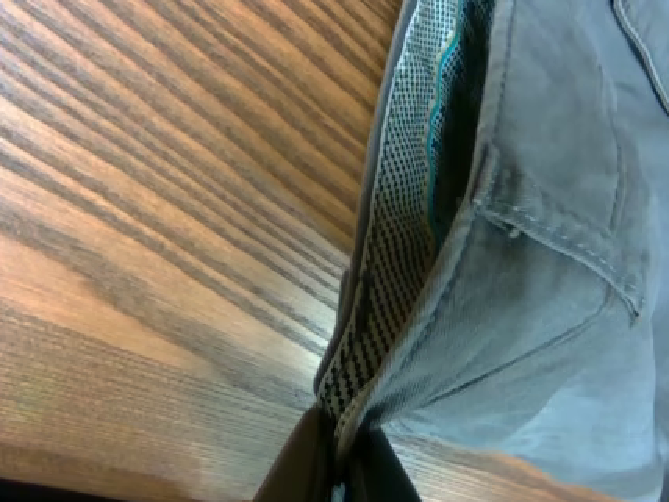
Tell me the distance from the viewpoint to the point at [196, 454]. Depth: 0.239 m.
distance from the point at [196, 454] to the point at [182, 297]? About 0.091 m.
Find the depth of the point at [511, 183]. 0.224 m, roughly.
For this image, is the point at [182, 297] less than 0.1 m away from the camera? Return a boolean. false
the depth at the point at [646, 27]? Close to 0.208 m.
